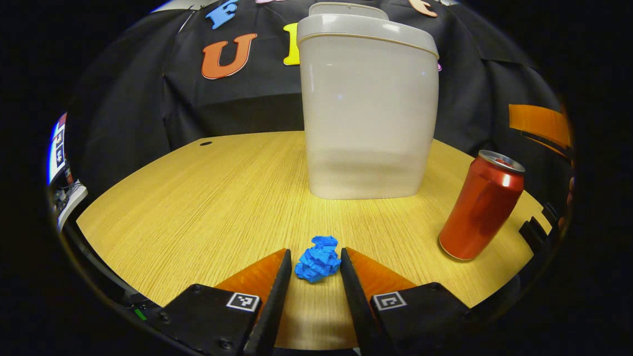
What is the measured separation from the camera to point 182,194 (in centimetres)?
25.9

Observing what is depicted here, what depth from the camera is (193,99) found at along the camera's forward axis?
62.1cm

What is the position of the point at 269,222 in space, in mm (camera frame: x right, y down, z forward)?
(-59, 63, 207)

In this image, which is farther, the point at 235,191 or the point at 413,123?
the point at 235,191

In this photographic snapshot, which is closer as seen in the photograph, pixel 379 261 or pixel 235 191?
pixel 379 261

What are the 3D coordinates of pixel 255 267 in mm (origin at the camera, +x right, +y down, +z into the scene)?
(-45, 74, 108)

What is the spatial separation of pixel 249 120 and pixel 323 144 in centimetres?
61.1

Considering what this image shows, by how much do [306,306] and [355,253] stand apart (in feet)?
0.218

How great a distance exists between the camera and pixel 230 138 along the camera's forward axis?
0.647 metres

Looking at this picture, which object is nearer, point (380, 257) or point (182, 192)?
point (380, 257)

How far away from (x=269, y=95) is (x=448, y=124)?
81.6cm

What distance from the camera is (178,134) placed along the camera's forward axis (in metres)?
0.700

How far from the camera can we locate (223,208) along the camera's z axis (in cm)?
22.9

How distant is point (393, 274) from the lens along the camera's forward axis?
0.093m

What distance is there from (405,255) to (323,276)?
9.3cm

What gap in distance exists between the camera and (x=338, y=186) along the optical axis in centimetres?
24.5

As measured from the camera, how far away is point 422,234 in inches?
6.93

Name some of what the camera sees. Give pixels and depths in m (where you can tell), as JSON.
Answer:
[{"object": "crumpled paper", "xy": [318, 259], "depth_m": 0.125}, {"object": "pop can", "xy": [482, 205]}, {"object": "wooden desktop", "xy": [199, 210], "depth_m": 0.221}, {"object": "garbage bin", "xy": [369, 116], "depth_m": 0.190}]
